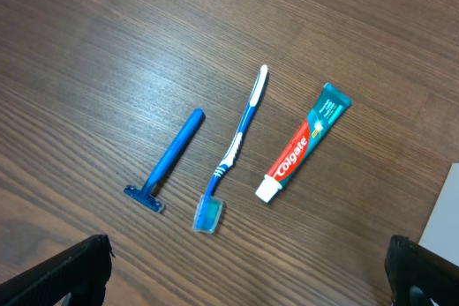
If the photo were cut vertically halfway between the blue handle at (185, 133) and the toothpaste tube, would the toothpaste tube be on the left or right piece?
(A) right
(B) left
A
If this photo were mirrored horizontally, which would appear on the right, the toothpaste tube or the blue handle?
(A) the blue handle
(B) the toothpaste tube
A
